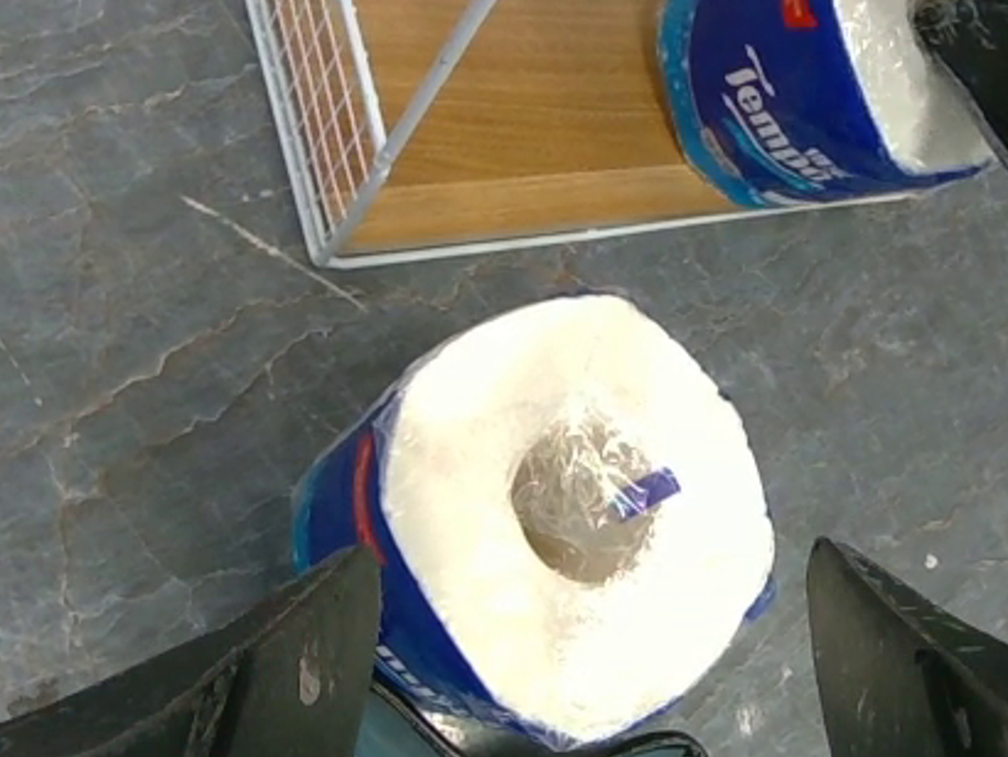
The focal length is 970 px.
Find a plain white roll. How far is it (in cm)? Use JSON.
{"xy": [564, 379], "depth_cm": 24.0}
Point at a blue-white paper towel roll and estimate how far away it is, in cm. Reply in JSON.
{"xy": [810, 97], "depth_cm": 33.2}
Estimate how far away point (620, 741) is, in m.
0.316
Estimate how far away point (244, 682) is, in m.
0.093
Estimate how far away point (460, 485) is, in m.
0.221
